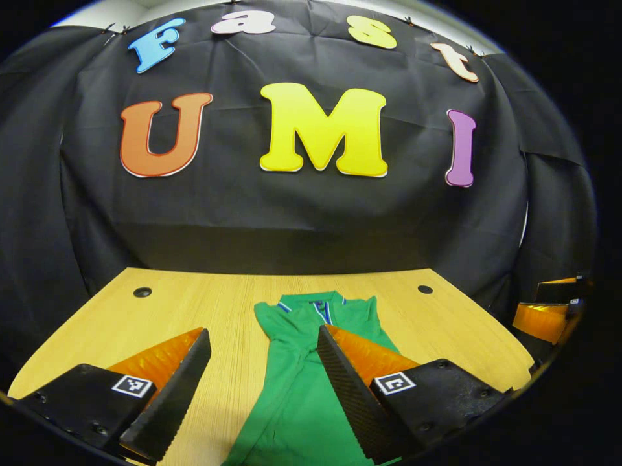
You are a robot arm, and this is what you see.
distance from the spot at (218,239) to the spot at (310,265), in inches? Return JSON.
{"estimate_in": 11.1}
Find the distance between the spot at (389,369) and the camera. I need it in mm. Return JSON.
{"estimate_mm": 74}
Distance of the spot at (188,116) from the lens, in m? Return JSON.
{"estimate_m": 0.389}
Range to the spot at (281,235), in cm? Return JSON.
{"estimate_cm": 56.5}
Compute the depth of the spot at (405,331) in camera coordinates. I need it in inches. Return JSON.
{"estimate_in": 15.7}
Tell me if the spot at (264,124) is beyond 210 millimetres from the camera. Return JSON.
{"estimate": true}
